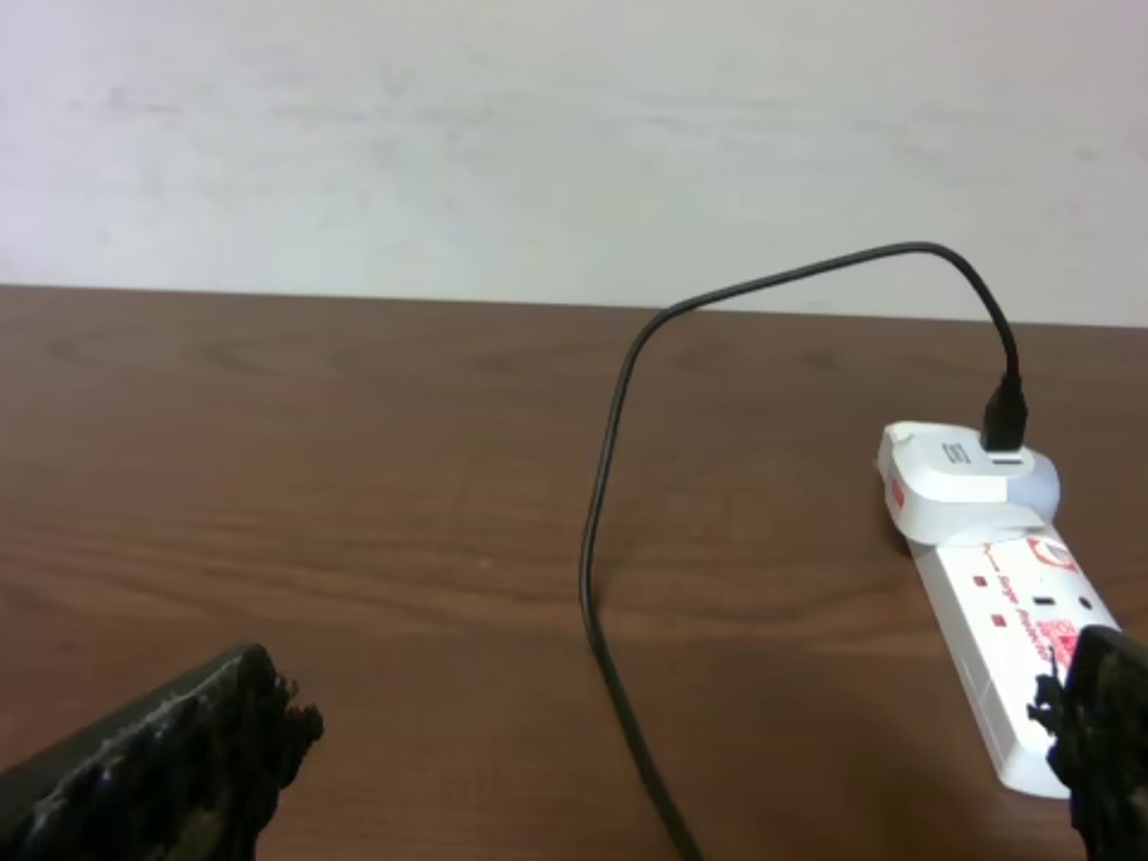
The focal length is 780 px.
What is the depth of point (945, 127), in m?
0.553
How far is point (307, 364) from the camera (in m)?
0.528
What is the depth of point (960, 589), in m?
0.318
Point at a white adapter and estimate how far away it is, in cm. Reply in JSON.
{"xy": [974, 498], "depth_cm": 32.8}
